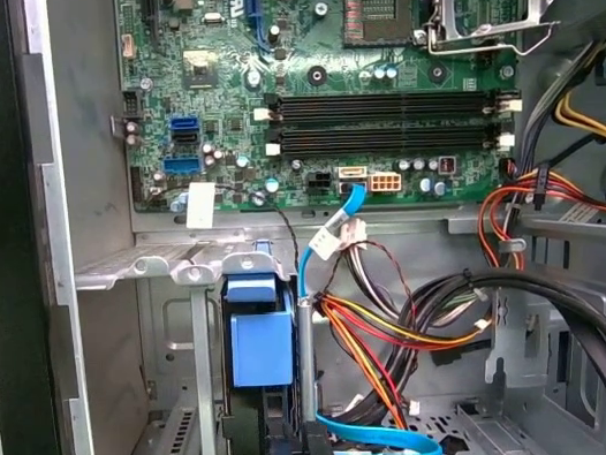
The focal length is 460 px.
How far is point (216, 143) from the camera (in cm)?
28.4
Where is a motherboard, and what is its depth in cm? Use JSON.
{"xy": [286, 95], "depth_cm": 28.1}
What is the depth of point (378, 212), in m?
0.302
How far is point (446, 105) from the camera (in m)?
0.279
